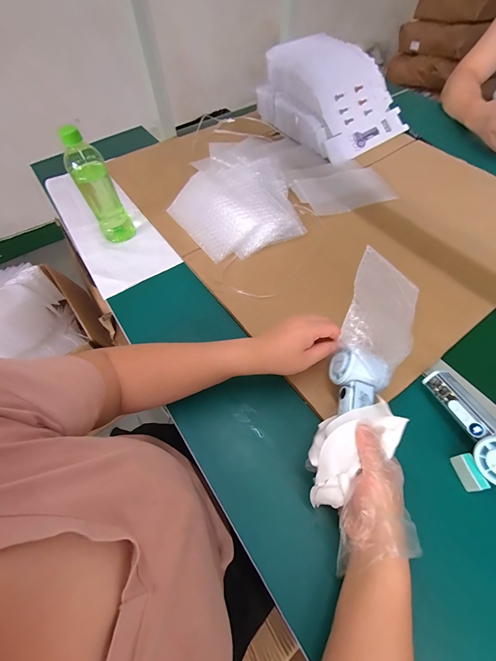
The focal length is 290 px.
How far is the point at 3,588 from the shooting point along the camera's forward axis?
0.157 meters

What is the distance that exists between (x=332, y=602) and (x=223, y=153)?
0.839 meters

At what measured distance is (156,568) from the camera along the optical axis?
0.745 feet

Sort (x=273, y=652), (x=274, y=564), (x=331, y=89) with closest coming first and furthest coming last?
1. (x=274, y=564)
2. (x=273, y=652)
3. (x=331, y=89)

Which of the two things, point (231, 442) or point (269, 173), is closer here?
point (231, 442)

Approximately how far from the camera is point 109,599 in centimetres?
19.8

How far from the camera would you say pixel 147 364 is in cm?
38.1

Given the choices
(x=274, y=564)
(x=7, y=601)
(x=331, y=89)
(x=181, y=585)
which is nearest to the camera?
(x=7, y=601)

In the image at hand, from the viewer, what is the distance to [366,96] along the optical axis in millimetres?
789

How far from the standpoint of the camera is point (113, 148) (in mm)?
821

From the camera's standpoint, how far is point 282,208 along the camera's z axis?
587 millimetres

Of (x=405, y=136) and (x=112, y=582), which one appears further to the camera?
(x=405, y=136)

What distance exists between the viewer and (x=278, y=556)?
0.345 m

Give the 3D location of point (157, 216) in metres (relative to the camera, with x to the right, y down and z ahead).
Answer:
(-0.205, -0.259, 0.667)

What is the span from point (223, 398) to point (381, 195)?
594 millimetres

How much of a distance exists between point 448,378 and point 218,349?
324mm

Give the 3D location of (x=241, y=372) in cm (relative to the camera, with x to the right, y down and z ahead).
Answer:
(-0.9, 5.7, 39.8)

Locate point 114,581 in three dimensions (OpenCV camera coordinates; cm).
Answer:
(-9.3, 17.5, 20.5)

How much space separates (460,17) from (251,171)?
1818 mm

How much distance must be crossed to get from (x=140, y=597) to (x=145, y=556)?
0.92 inches

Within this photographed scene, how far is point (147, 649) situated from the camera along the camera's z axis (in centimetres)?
19.3

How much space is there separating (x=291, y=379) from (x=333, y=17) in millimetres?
2028

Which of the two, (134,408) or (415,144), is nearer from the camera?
(134,408)
